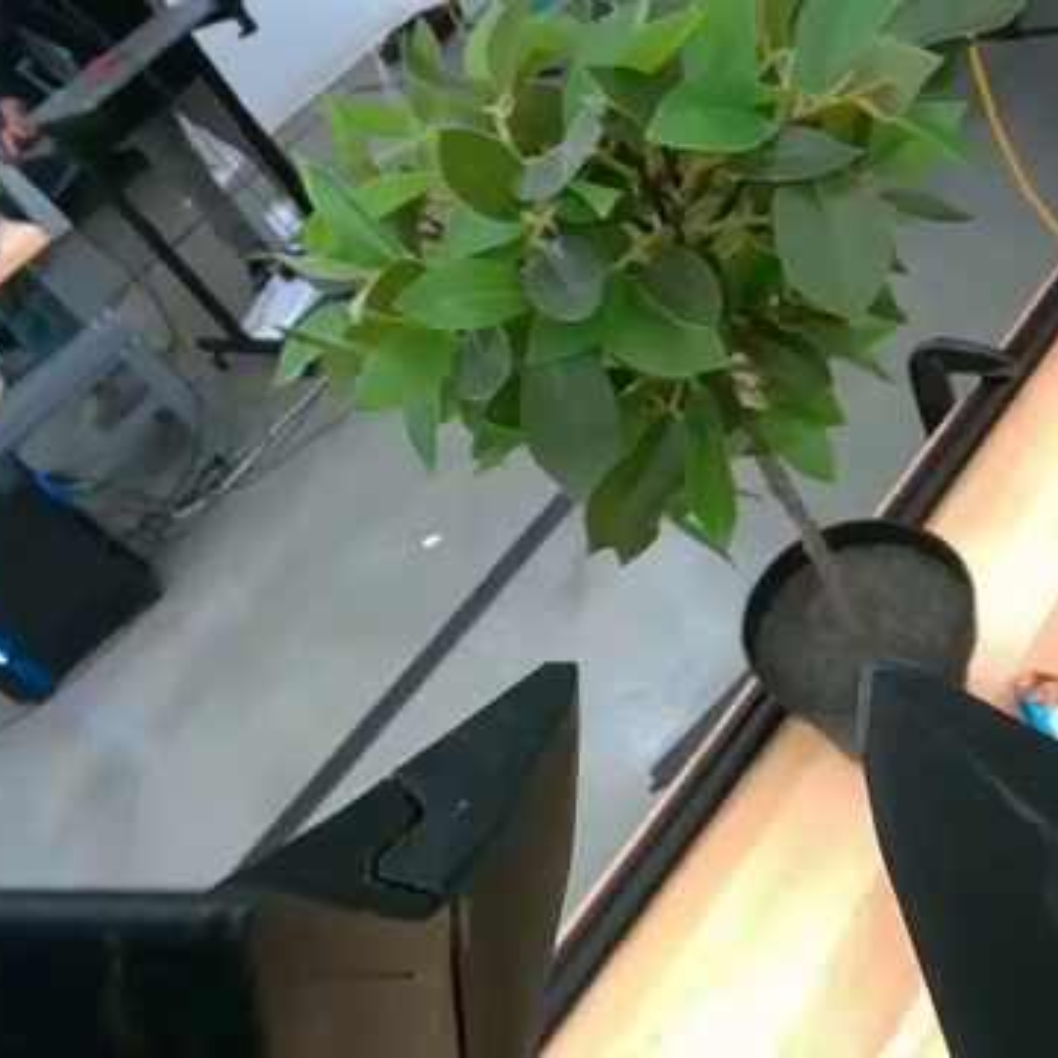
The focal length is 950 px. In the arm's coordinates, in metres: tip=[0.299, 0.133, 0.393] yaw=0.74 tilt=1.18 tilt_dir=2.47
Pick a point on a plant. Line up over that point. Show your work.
Plant: pixel (615, 239)
Where the gripper would land: below the picture
Error right in the picture: about -0.020 m
Error up in the picture: about 0.168 m
Picture right, in the arm's axes = (cos(yaw), sin(yaw)) = (cos(0.74), sin(0.74)) = (0.738, 0.674)
Picture up, in the arm's axes = (-sin(yaw), cos(yaw)) = (-0.674, 0.738)
Move = error right * picture right + error up * picture up = -0.020 * (0.738, 0.674) + 0.168 * (-0.674, 0.738) = (-0.128, 0.111) m
New position = tip + move = (0.299, 0.133) + (-0.128, 0.111) = (0.171, 0.244) m
Length of the move = sqrt((-0.128)^2 + 0.111^2) = 0.169 m
Lined up to begin with (within 0.02 m)? 0.169 >= 0.02, so no
